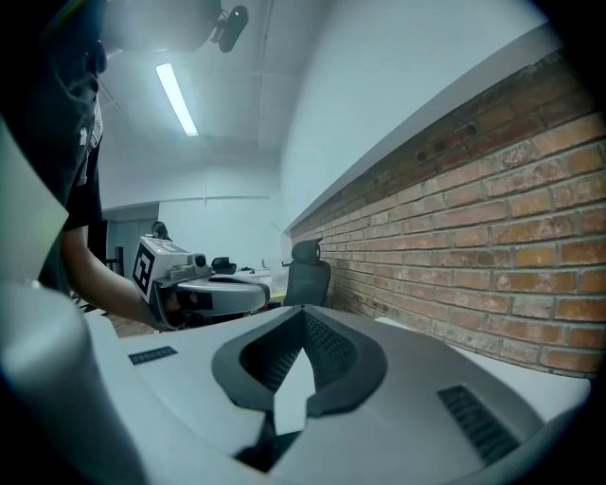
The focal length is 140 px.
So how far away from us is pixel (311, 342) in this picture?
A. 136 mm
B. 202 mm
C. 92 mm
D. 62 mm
C
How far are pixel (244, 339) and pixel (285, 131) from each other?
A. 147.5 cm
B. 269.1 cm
B
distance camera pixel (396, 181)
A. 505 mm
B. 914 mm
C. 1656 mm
A
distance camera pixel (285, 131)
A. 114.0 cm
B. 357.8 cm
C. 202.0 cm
C
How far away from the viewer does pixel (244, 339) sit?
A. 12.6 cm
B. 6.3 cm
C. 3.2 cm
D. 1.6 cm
B
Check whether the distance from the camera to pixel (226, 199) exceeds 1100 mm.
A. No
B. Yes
B
